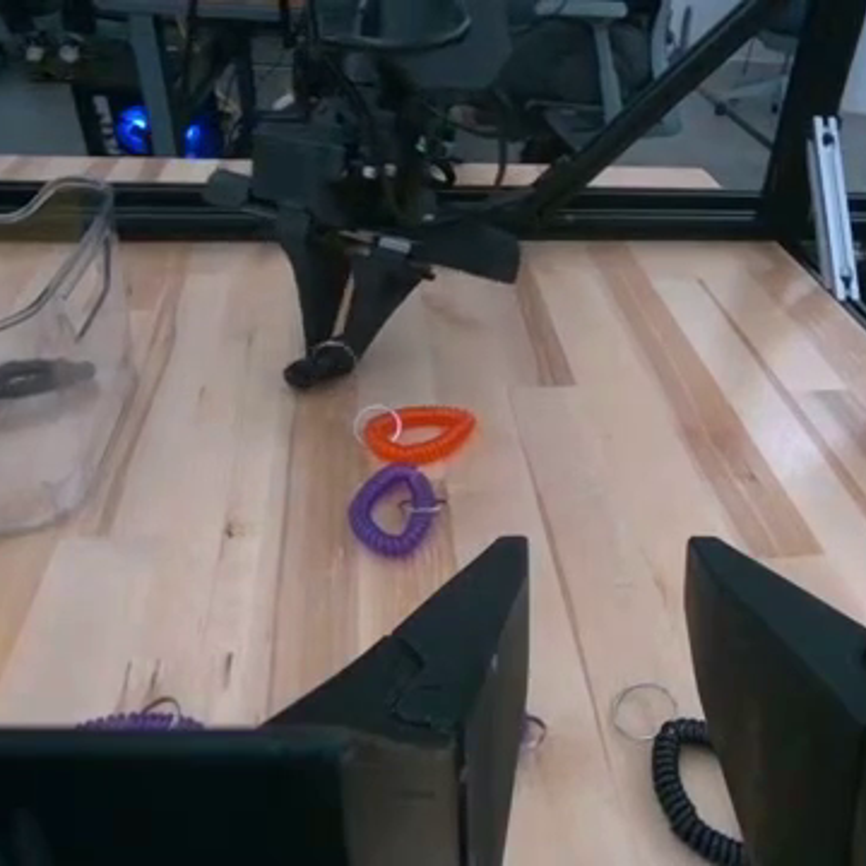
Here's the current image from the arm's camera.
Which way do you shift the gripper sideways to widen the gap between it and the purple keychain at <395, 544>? right
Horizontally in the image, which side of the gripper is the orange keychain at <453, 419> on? left
